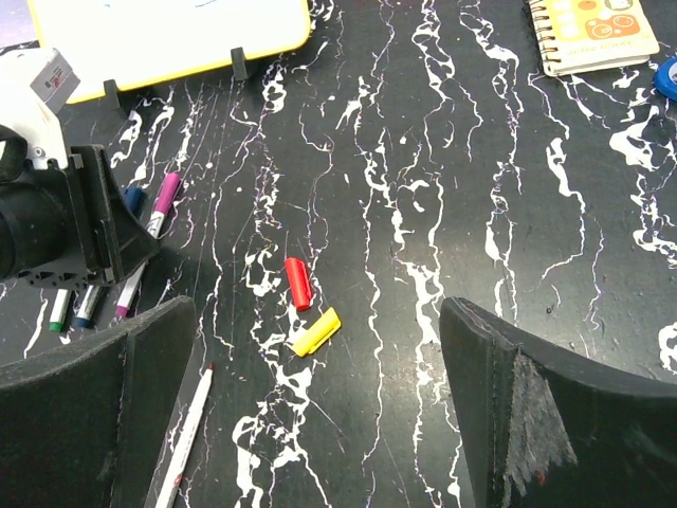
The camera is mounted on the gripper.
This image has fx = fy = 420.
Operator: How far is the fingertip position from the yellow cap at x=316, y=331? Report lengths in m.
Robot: approximately 0.159 m
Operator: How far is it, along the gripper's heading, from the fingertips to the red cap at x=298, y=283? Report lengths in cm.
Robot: approximately 10.9 cm
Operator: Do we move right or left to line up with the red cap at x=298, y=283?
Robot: left
